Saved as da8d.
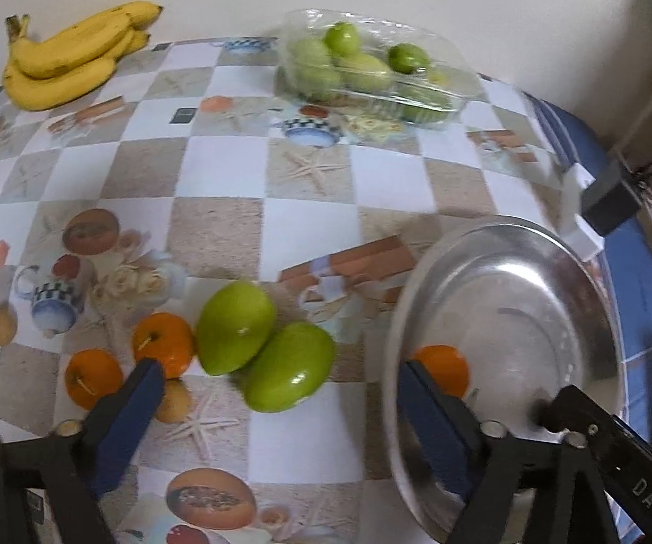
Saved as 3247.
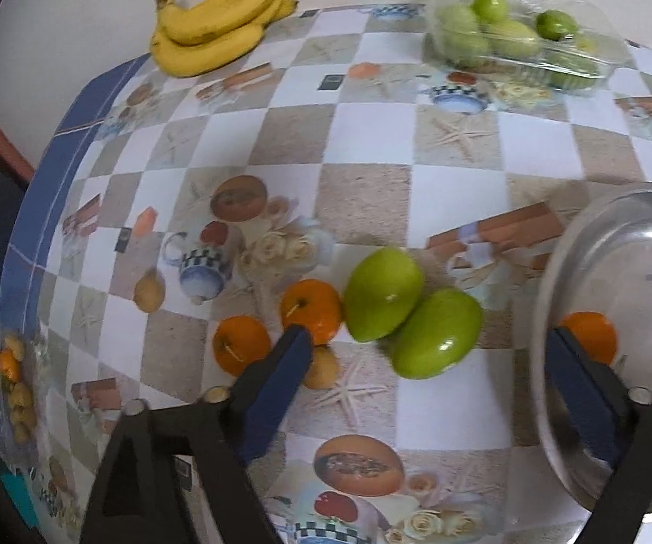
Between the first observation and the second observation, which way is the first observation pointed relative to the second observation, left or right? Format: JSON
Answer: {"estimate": "right"}
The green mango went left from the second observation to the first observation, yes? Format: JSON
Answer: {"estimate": "yes"}
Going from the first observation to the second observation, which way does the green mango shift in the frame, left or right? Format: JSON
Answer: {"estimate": "right"}
